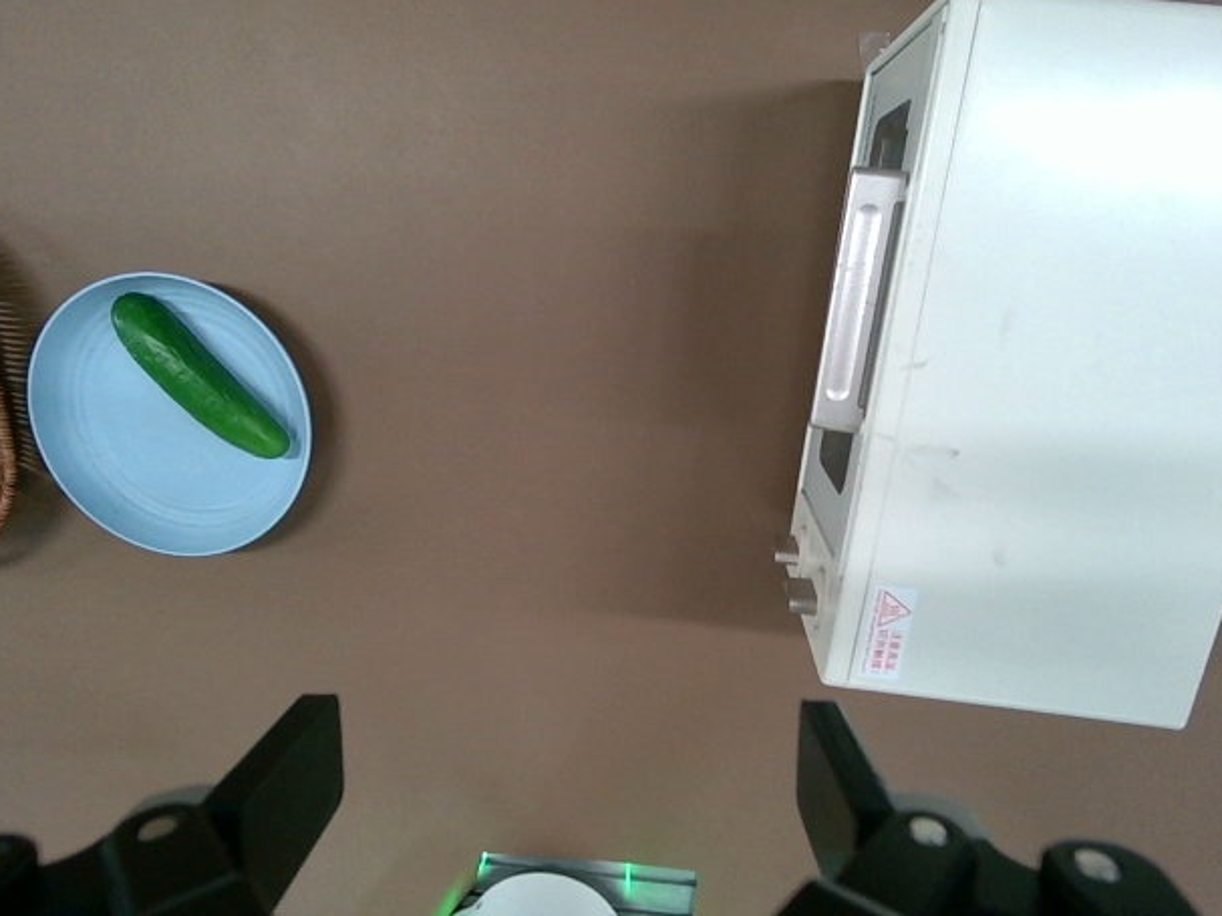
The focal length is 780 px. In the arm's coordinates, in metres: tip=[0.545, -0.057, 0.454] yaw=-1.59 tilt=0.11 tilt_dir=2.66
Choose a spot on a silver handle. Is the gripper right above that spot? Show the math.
Silver handle: at (876, 190)
Spot straight below the gripper: (650, 370)
Offset right in the picture ≈ 0.119 m
Offset up in the picture ≈ 0.116 m
Picture right, in the arm's axes = (cos(yaw), sin(yaw)) = (cos(-1.59), sin(-1.59)) = (-0.019, -1.000)
Picture up, in the arm's axes = (-sin(yaw), cos(yaw)) = (1.000, -0.019)
Move = offset right · picture right + offset up · picture up = 0.119 · (-0.019, -1.000) + 0.116 · (1.000, -0.019) = (0.114, -0.121) m
New position = tip + move = (0.545, -0.057) + (0.114, -0.121) = (0.659, -0.178) m
Distance to move = √(0.114² + (-0.121)²) = 0.166 m
Lined up (within 0.02 m)? 0.166 ≥ 0.02, so no
